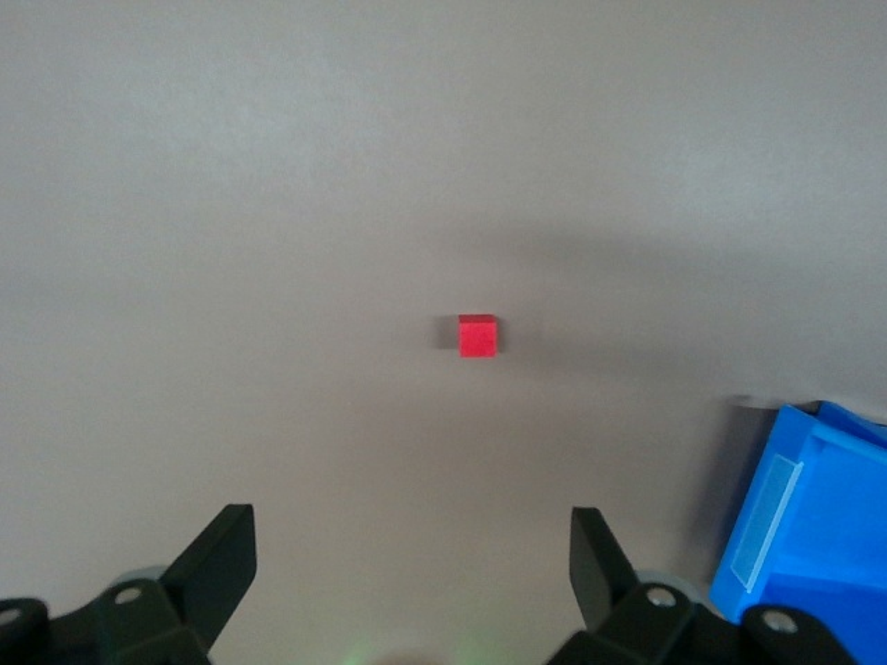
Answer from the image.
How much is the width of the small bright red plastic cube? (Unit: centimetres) 3.6 cm
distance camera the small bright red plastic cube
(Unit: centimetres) 51.6 cm
